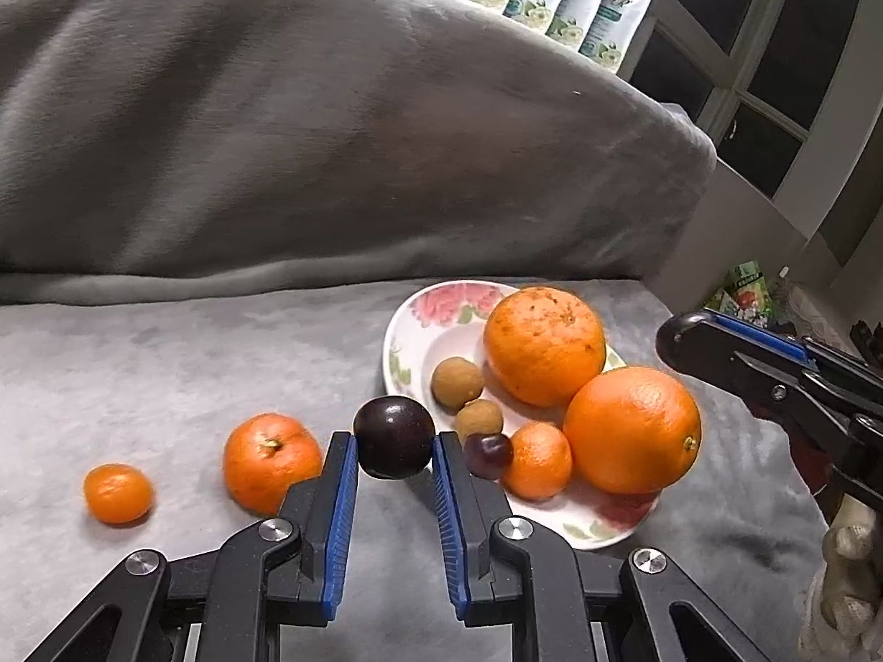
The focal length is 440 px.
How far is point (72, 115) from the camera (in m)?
0.14
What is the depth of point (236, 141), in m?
0.20
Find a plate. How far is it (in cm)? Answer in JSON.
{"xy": [437, 325], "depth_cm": 25.7}
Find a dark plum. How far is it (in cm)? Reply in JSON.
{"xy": [394, 429], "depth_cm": 11.7}
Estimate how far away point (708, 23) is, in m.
1.05
